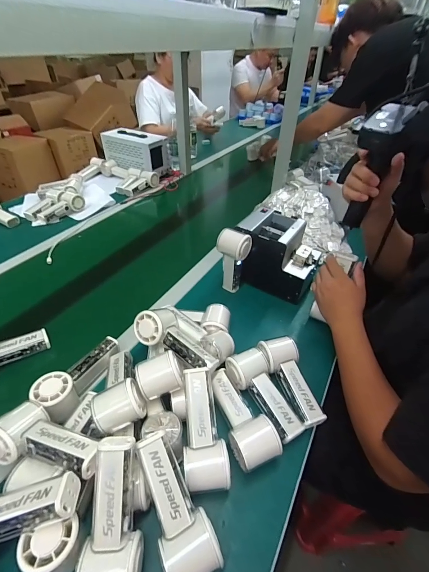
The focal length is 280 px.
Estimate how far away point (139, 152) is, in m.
1.13
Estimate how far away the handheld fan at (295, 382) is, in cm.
46.9
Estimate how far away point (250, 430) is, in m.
0.40
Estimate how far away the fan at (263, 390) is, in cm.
45.1
